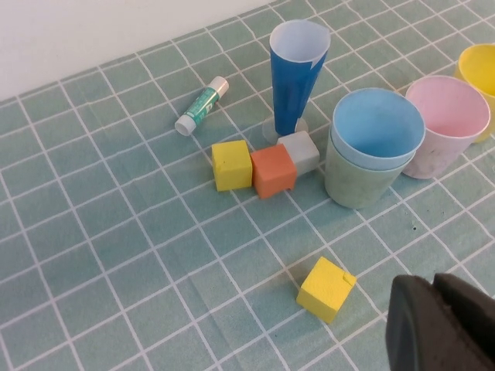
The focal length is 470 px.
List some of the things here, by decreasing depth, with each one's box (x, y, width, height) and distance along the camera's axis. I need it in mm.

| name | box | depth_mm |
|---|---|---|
| yellow cup | [454, 44, 41, 98] | 520 |
| glue stick | [175, 77, 54, 59] | 504 |
| white cube | [277, 131, 42, 45] | 473 |
| pink cup | [403, 76, 87, 103] | 463 |
| yellow cube | [212, 140, 40, 52] | 449 |
| orange cube | [251, 144, 46, 55] | 446 |
| blue tapered cup | [270, 20, 60, 116] | 445 |
| light blue cup | [331, 88, 94, 83] | 443 |
| pale green cup | [325, 132, 86, 77] | 428 |
| yellow cube | [296, 257, 61, 66] | 387 |

